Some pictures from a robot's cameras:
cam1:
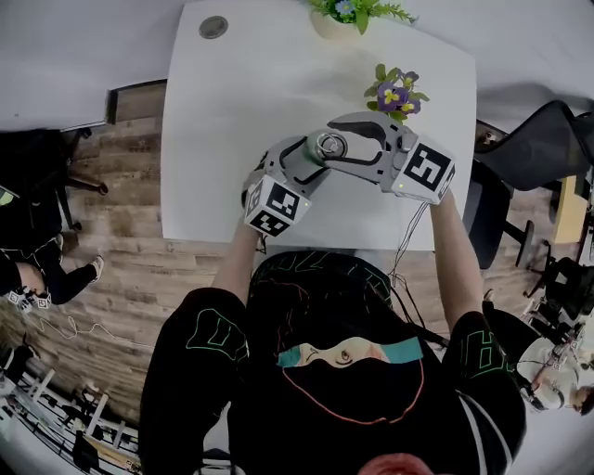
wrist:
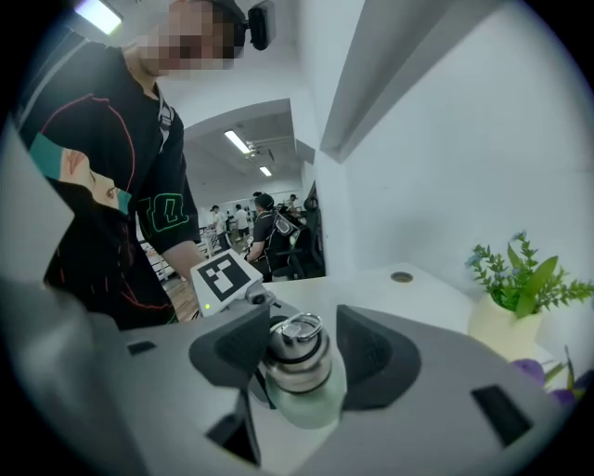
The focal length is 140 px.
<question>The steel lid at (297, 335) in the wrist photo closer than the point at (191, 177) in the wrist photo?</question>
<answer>Yes</answer>
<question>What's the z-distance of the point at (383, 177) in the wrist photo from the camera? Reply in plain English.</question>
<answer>The point at (383, 177) in the wrist photo sits about 0.522 meters away.</answer>
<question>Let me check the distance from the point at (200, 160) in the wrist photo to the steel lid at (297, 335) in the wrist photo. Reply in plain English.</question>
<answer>My estimate is 4.573 meters.</answer>
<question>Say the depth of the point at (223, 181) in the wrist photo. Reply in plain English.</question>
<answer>3.561 meters, roughly.</answer>
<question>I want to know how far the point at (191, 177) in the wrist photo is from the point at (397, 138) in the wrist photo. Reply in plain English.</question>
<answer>Roughly 4.665 meters in a straight line.</answer>
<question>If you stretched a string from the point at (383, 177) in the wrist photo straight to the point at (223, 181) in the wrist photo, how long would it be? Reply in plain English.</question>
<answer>Just about 4.228 meters.</answer>
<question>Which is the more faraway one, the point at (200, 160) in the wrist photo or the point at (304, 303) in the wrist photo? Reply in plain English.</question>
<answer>The point at (200, 160) in the wrist photo, by depth.</answer>
